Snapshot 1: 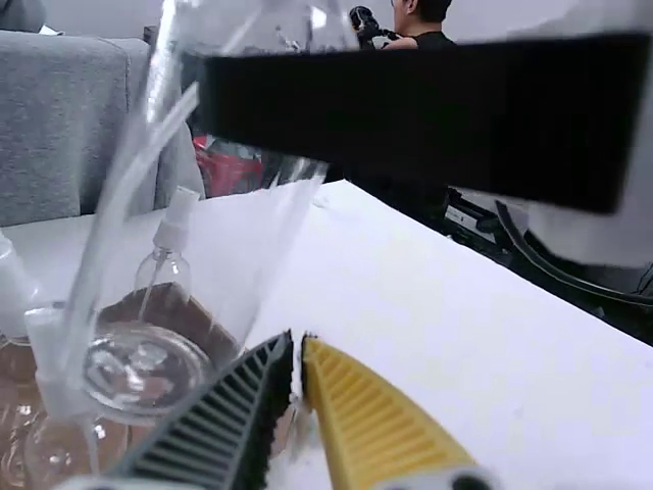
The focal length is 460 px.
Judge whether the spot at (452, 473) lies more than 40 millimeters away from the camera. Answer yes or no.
Yes
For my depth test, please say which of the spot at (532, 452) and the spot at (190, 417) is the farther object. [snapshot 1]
The spot at (532, 452)
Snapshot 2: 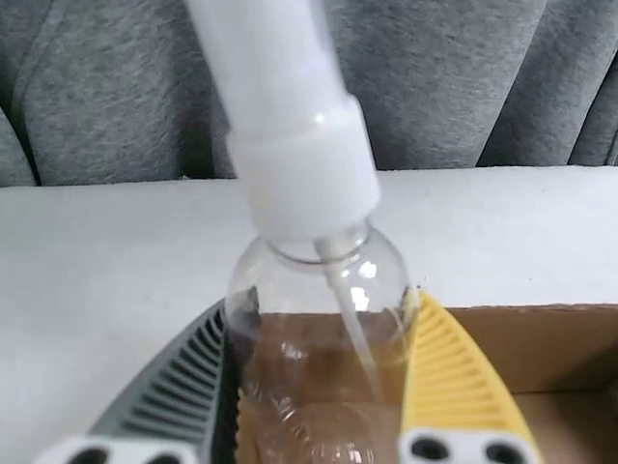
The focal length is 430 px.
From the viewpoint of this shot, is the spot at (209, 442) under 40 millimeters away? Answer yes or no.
No
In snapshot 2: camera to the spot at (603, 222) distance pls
Approximately 284 millimeters
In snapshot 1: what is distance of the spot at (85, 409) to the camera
Approximately 178 millimeters
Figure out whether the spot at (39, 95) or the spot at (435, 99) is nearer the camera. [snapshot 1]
The spot at (435, 99)
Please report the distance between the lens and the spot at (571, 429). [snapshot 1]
Approximately 388 millimeters
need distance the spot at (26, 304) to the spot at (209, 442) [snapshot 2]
Approximately 169 millimeters
